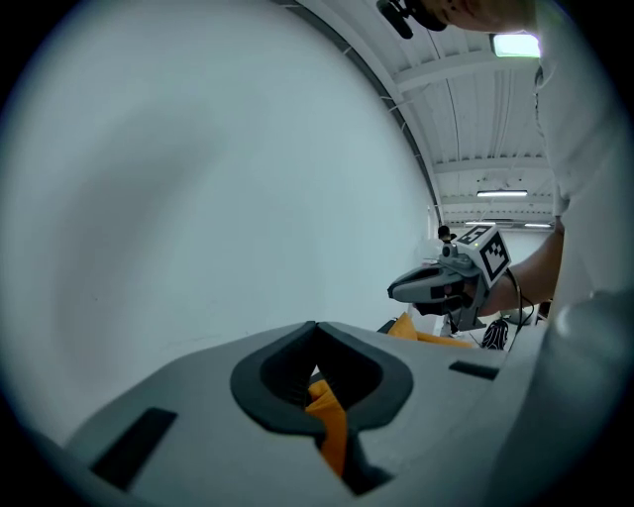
What depth would a depth sensor at the camera report for the spot at [345, 127] (inches)?
=> around 25.5in
Roughly how far is the spot at [378, 197] from the spot at [443, 195] in the actual scene (inches)?
=> around 179.7in
Give the depth of the spot at [378, 197] relative to the camera. In inches, please.
=> around 34.7in
